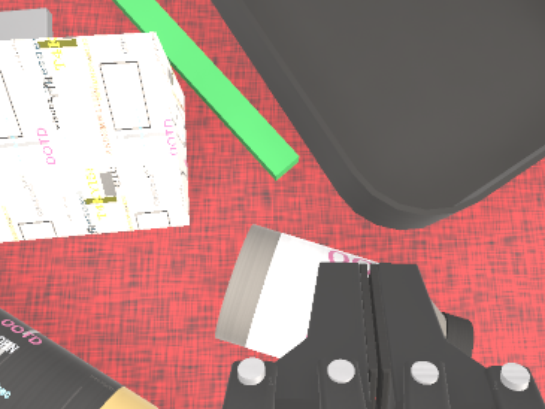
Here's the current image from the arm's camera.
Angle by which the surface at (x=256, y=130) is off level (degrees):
0
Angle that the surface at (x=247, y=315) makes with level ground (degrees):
29
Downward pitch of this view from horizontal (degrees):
80
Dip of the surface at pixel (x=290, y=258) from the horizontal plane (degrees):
34
